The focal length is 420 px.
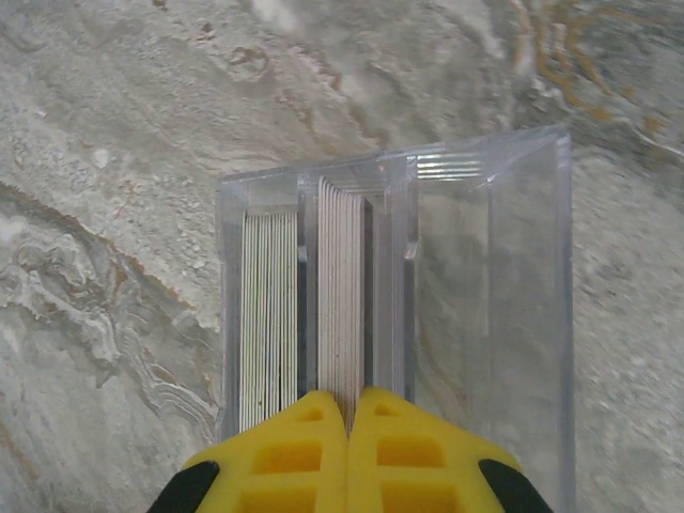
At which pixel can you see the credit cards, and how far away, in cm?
(342,288), 10.1 cm

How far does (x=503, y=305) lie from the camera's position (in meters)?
0.148

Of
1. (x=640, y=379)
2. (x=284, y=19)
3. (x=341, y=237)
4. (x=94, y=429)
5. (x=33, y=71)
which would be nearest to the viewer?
(x=341, y=237)

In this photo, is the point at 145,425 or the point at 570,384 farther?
the point at 145,425

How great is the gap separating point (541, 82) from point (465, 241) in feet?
0.202

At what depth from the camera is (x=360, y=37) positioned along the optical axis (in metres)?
0.169

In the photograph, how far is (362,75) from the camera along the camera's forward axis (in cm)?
16.8

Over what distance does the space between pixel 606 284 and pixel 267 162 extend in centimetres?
13.8

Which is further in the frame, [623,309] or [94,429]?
[94,429]

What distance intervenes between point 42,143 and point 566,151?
0.259 meters

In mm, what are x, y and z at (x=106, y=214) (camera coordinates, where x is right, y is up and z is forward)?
(-121, 22, 211)

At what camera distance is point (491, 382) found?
149mm

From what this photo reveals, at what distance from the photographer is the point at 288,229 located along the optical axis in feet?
0.378

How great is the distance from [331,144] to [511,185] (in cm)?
7.2

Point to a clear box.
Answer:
(480, 268)

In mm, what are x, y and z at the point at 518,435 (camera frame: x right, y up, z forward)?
(62, -63, 146)

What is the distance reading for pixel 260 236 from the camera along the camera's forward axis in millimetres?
122

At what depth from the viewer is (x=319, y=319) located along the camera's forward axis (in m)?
0.102

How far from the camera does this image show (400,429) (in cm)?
7.3
